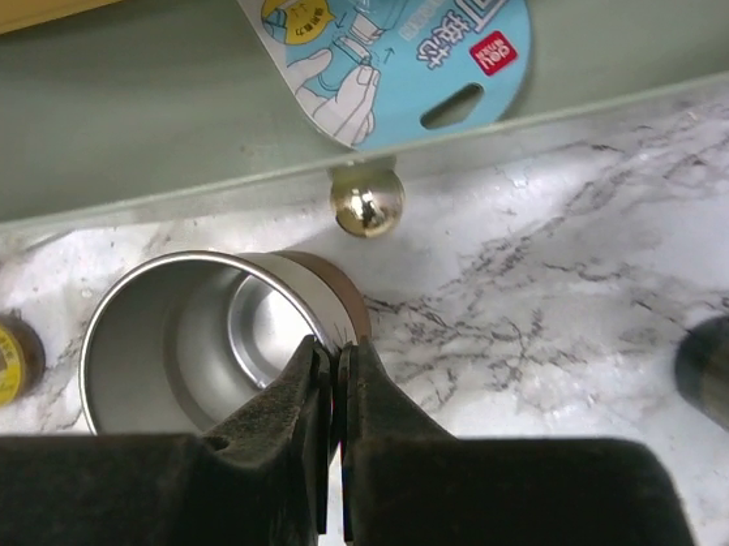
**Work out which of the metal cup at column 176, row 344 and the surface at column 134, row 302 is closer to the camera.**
surface at column 134, row 302

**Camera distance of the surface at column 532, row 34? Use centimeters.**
16.6

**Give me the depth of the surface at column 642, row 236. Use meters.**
0.201

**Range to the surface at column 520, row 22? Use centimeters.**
16.5

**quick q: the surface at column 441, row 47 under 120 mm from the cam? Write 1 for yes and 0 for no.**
0

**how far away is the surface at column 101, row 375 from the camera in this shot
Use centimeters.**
15.2

